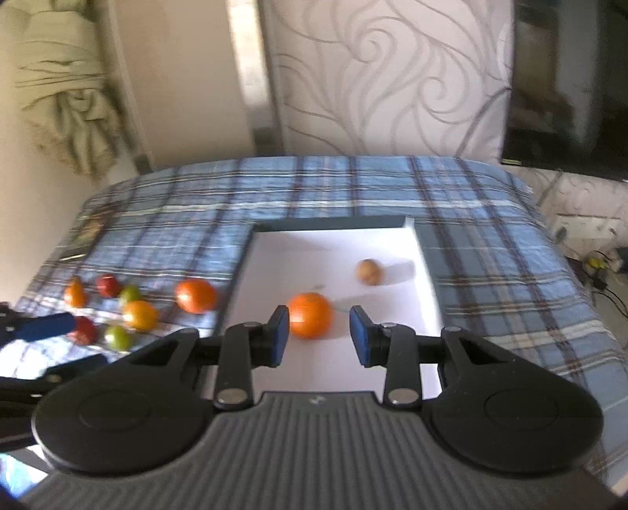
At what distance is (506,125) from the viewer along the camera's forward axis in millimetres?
444

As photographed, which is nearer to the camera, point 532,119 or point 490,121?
point 532,119

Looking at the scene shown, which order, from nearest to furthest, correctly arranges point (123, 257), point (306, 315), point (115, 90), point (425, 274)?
point (306, 315) < point (425, 274) < point (123, 257) < point (115, 90)

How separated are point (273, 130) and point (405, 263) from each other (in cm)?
38.9

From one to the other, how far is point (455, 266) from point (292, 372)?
0.198 meters

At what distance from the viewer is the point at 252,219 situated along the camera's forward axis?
388mm

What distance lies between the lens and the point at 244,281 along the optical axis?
0.272 meters

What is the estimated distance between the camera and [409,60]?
471 mm

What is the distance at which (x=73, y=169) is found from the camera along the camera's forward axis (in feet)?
1.548

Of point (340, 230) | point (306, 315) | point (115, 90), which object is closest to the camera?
point (306, 315)

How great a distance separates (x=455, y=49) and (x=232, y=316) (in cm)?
59.4

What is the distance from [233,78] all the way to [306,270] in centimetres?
41.9

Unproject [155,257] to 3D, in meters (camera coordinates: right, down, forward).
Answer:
(-0.220, 0.022, 0.347)

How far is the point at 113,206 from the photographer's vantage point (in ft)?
1.559

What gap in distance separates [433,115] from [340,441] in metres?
0.623

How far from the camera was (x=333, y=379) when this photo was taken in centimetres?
20.3

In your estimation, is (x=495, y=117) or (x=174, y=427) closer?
(x=174, y=427)

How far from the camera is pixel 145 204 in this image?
1.513ft

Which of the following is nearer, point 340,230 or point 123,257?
point 340,230

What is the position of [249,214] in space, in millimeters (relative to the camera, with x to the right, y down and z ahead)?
(-99, -38, 400)

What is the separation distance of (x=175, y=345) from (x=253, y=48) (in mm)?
526

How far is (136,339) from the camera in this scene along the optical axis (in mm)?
245

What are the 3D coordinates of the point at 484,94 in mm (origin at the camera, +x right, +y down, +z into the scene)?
(345, -308, 483)
